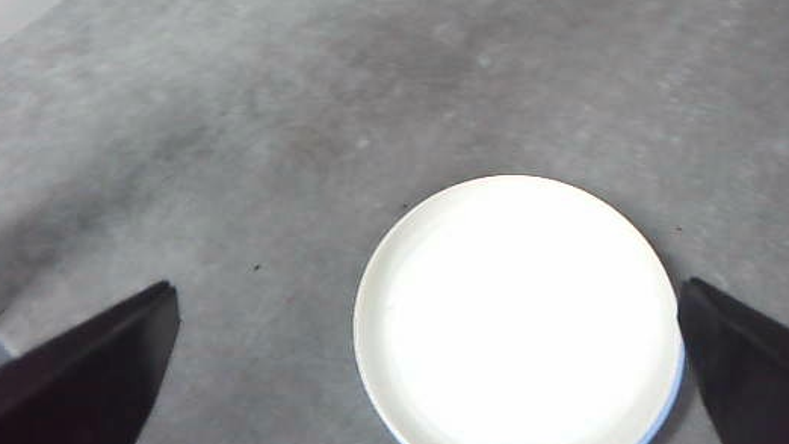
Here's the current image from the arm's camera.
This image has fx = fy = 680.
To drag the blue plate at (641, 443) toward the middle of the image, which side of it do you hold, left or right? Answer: left
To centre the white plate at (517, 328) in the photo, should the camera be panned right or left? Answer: right
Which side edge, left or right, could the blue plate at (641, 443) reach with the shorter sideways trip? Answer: right
